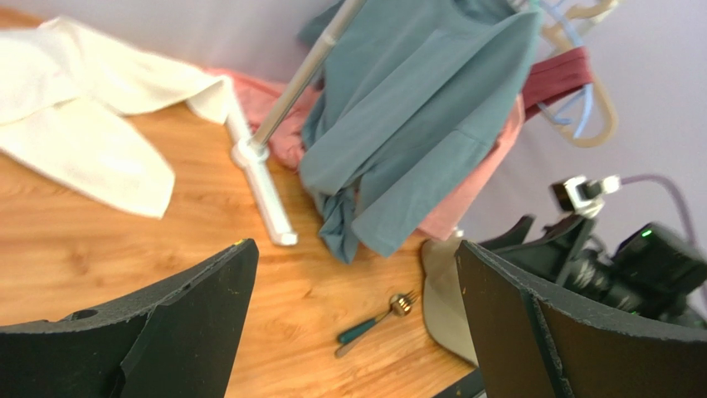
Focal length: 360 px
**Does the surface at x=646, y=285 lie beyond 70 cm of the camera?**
No

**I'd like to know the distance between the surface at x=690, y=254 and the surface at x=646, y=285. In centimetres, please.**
5.4 cm

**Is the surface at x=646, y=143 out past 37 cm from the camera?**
Yes

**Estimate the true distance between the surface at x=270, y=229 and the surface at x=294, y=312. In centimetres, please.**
13.2 cm

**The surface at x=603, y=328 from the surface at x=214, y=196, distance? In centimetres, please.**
54.0 cm

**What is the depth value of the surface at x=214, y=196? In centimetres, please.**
53.6 cm

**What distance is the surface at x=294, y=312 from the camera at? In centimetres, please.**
50.4 cm

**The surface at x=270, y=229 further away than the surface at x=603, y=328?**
Yes

